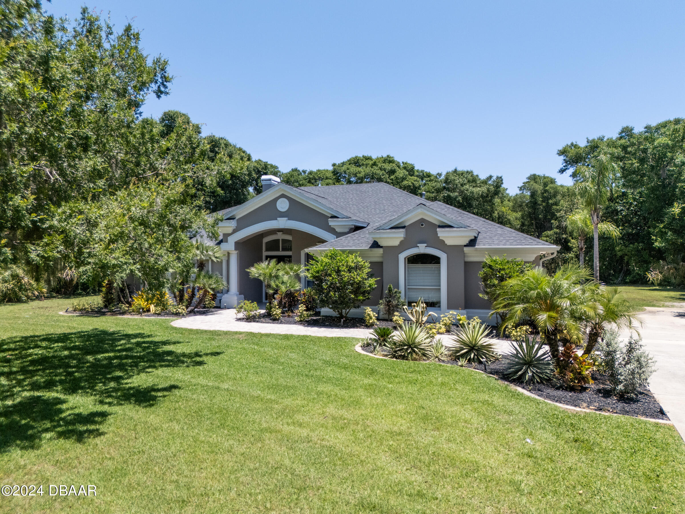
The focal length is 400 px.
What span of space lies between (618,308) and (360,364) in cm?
536

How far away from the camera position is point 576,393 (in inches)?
293

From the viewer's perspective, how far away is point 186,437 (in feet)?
18.0

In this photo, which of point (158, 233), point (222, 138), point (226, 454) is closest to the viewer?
point (226, 454)

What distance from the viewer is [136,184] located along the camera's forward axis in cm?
1003

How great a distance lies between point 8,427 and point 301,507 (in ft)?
16.0

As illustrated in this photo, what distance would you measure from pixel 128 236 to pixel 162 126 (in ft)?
16.8

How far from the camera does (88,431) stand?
225 inches

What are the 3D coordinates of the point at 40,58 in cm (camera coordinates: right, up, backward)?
(-598, 392, -795)

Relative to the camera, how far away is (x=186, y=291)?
68.3 ft

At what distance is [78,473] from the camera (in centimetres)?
461

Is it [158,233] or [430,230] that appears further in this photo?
[430,230]

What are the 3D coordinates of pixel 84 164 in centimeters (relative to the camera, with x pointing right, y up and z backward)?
(-533, 191, -829)

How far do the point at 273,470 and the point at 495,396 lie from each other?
14.3 feet

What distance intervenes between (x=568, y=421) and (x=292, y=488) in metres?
4.31

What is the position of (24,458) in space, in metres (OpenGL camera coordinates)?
(-3.94, -2.49, -4.98)

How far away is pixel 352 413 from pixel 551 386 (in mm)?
4125

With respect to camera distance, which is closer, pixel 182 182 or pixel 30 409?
pixel 30 409

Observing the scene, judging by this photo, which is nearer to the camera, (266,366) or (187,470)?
(187,470)

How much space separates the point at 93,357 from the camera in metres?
10.0

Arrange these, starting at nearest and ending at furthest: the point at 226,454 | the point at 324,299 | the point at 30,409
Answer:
the point at 226,454 → the point at 30,409 → the point at 324,299

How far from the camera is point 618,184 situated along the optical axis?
40.3m

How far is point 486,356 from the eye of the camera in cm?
970
